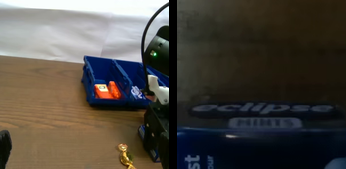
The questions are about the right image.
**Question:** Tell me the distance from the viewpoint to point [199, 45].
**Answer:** 8.7 cm

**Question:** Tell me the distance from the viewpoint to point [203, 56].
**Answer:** 8.8 cm

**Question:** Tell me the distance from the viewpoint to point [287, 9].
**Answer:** 8.6 cm

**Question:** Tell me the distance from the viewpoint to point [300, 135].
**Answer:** 6.5 cm

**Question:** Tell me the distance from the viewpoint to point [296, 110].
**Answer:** 7.4 cm

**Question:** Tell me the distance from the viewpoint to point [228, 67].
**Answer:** 8.8 cm

